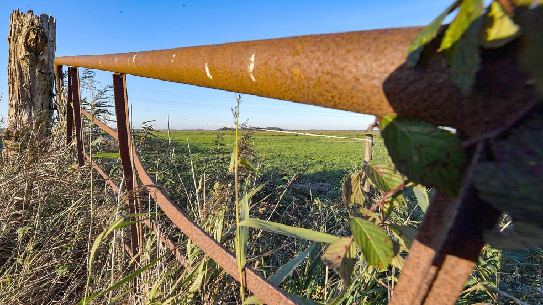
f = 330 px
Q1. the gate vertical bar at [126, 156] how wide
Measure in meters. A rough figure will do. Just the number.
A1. 0.04

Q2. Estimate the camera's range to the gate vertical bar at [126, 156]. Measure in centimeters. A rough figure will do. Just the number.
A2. 138

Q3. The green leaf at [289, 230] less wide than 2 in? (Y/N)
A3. Y

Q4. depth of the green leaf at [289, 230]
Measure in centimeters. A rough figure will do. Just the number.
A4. 82

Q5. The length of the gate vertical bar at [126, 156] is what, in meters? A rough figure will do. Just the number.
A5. 0.84

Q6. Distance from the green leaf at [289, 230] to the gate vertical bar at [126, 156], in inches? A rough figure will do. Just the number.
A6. 34

